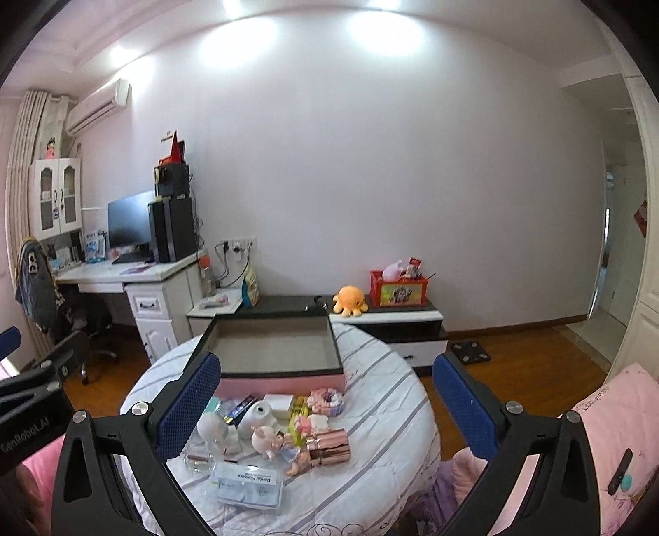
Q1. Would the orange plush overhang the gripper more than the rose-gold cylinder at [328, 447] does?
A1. yes

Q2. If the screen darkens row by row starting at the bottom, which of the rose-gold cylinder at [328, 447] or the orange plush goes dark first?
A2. the rose-gold cylinder

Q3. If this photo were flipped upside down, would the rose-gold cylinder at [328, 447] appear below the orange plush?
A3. no

